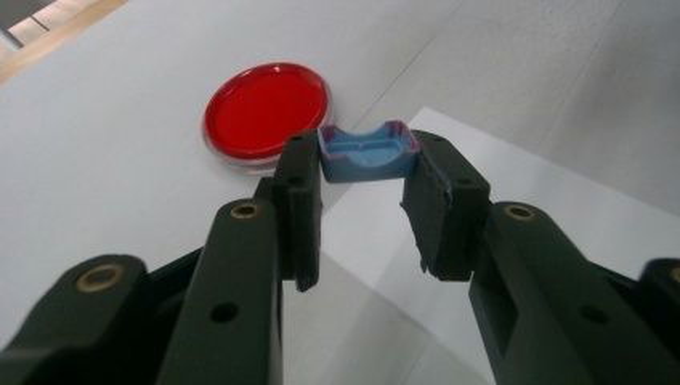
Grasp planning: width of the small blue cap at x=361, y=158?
1.2 centimeters
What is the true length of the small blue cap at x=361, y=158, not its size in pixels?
2.4 centimeters
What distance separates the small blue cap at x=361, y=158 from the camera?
8.3 centimeters
